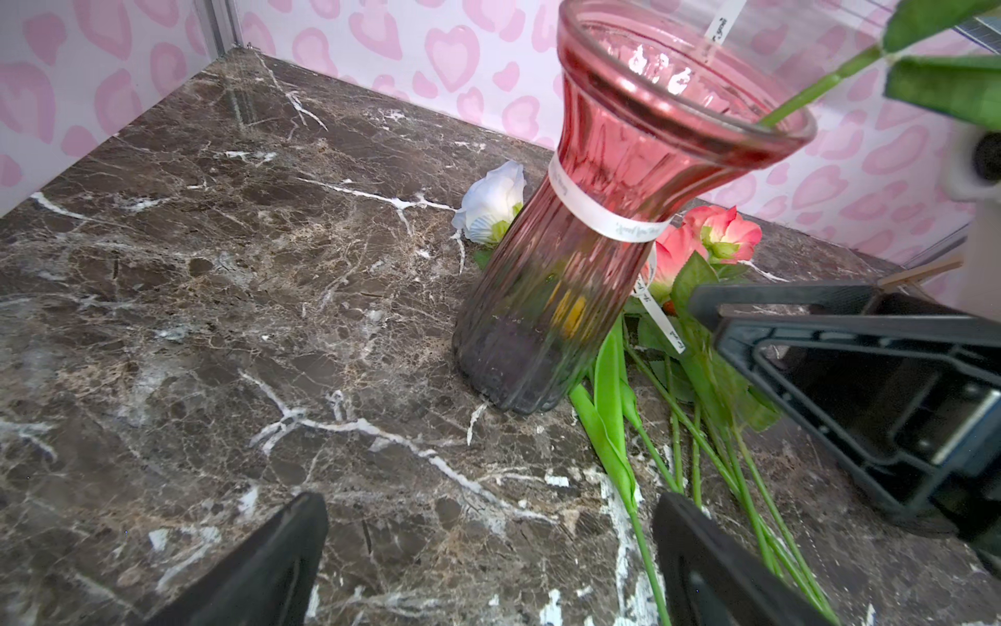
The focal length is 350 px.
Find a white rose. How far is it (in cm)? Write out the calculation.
Location: (495, 196)
Edge pixels: (469, 238), (517, 163)
Span in pixels = √((517 − 469)² + (238 − 163)²) = 89 px
True span ≈ 7.9 cm
Distance from the camera = focal length × true span / span in pixels = 350 × 7.9 / 89 = 31.1 cm
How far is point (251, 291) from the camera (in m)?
0.268
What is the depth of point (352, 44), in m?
0.455
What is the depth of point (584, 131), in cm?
12.7
